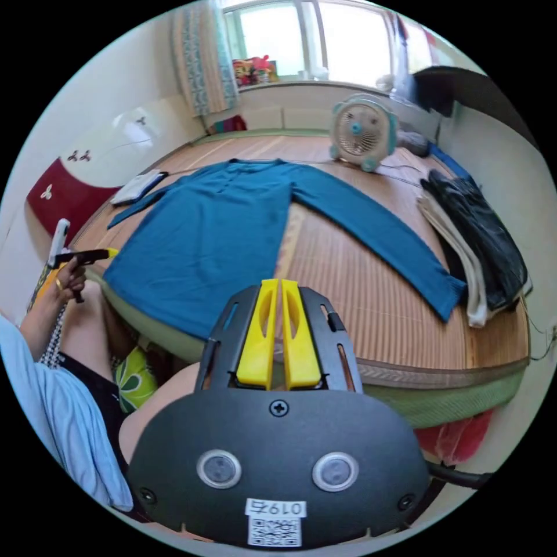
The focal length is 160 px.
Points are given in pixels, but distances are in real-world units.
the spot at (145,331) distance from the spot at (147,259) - 22.6 cm
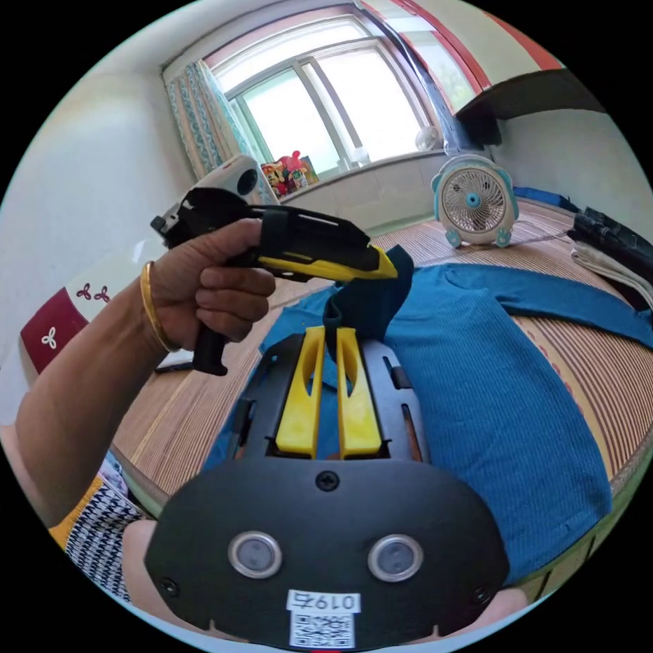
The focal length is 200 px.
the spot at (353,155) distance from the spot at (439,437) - 219.9 cm
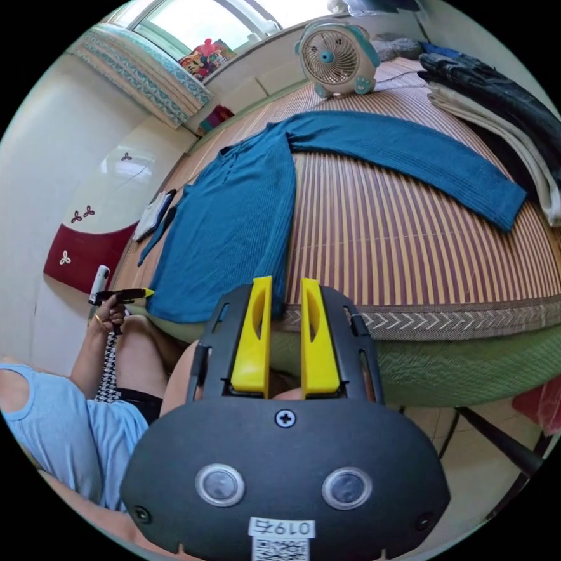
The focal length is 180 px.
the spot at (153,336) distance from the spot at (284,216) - 70.5 cm
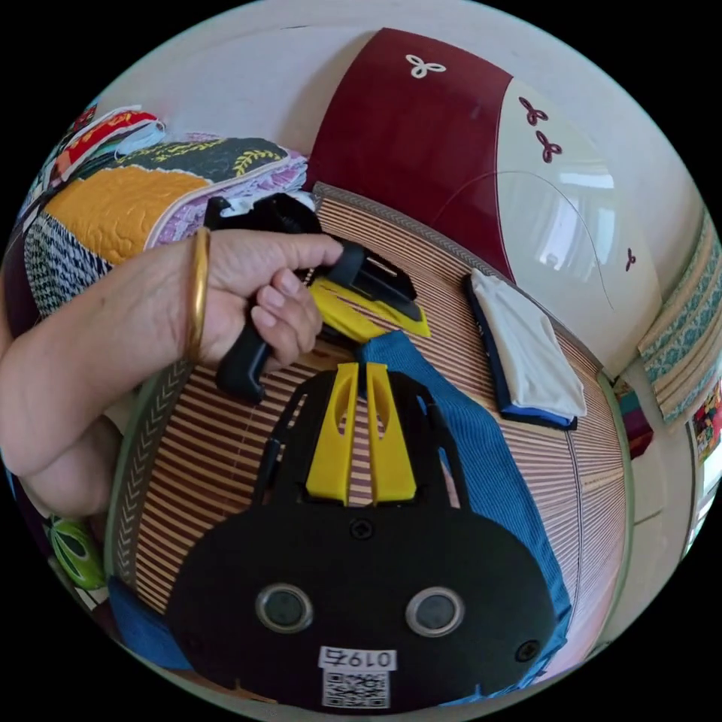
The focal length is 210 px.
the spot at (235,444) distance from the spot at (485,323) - 49.4 cm
